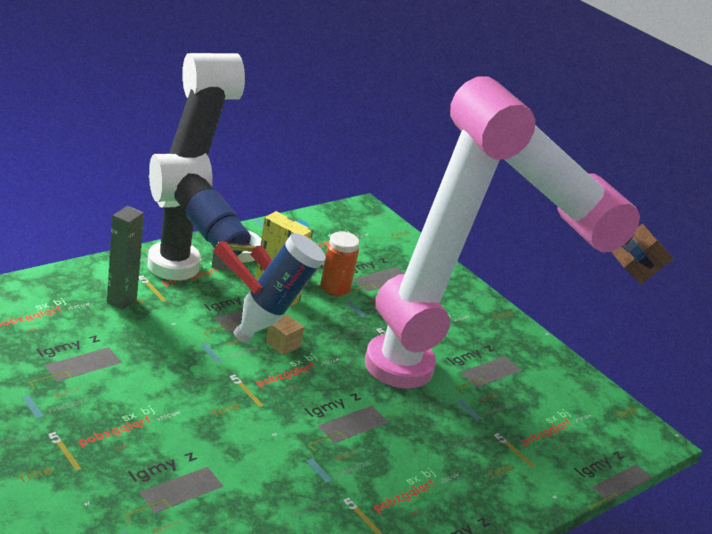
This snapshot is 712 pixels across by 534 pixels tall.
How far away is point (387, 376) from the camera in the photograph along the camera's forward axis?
6.571 ft

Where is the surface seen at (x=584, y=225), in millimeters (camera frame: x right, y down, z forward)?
(407, -74, 1914)

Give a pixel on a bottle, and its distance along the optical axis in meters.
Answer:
(279, 285), 1.664 meters

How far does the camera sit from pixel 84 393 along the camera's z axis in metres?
1.85

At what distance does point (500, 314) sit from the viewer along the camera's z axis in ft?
7.51

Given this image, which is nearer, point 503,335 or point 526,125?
point 526,125

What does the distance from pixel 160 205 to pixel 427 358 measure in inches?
23.67

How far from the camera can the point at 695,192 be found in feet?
15.54

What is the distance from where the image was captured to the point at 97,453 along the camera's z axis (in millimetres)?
1732

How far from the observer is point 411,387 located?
2.01 meters

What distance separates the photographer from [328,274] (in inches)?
86.95

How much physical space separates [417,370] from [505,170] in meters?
2.69

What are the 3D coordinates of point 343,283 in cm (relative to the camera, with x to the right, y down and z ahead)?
(-2.7, 3.4, 221.3)

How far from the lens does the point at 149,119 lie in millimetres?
4389

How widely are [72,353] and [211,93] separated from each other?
0.53 metres

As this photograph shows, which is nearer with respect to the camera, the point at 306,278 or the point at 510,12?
the point at 306,278

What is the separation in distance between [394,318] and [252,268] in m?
0.43
